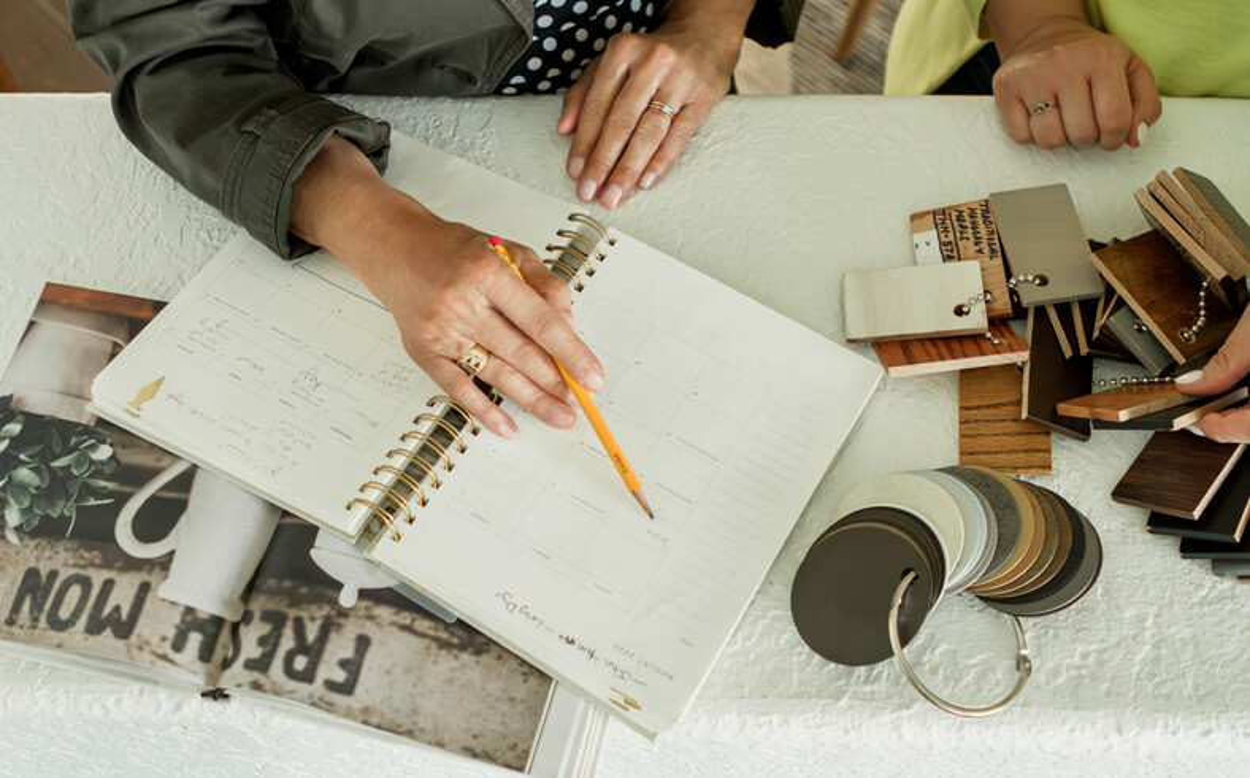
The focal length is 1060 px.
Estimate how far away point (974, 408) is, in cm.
61.7
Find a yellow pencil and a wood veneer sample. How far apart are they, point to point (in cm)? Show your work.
Yellow pencil: at (592, 410), depth ≈ 57.7 cm
Wood veneer sample: at (952, 353), depth ≈ 61.5 cm
Gap across the image ≈ 21.0 cm
Depth gap = 61.5 − 57.7 = 3.8 cm
Distance = √(gap across the image² + depth gap²) = √(21.0² + 3.8²) = 21.3 cm
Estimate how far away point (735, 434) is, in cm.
59.2
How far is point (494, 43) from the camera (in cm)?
70.7
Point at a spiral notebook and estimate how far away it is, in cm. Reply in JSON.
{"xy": [544, 486], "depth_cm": 57.9}
